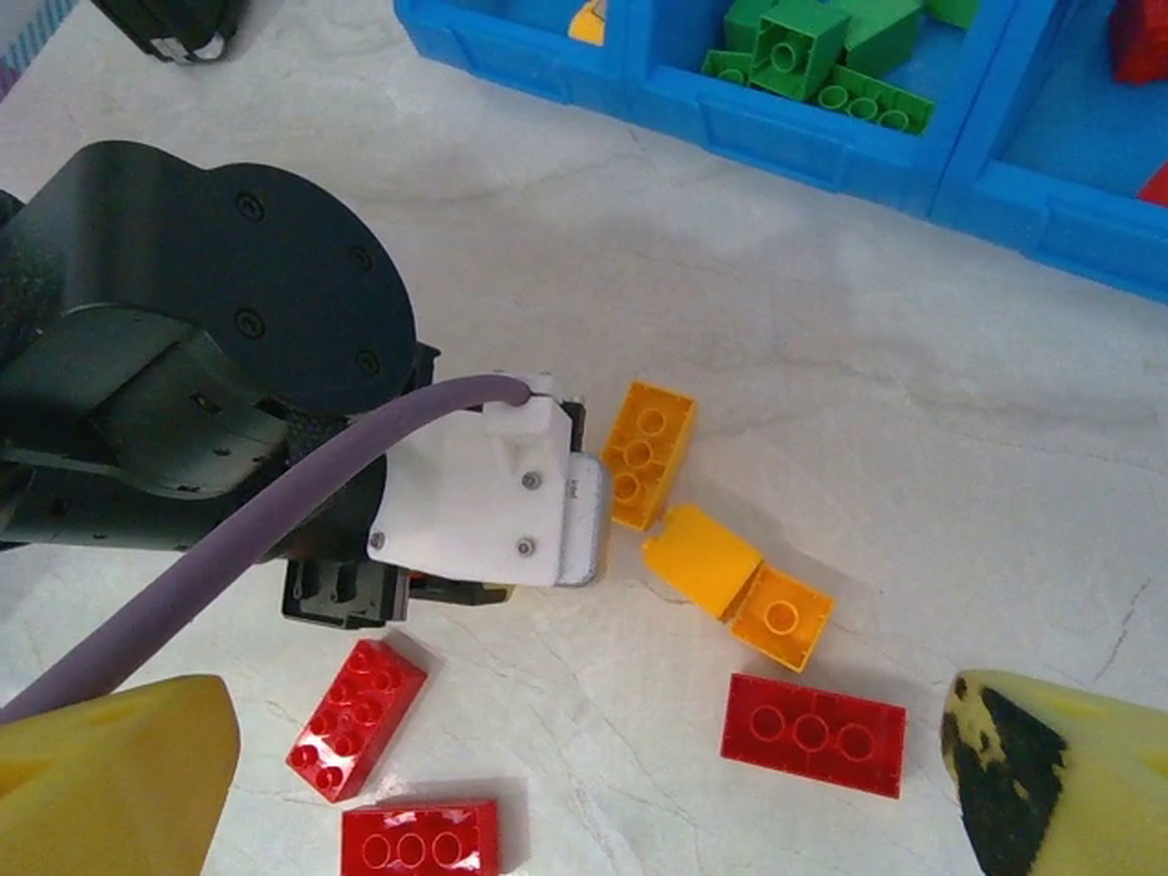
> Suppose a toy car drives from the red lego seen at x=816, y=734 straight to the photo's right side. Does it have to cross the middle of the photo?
no
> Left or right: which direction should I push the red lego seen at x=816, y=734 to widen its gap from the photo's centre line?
right
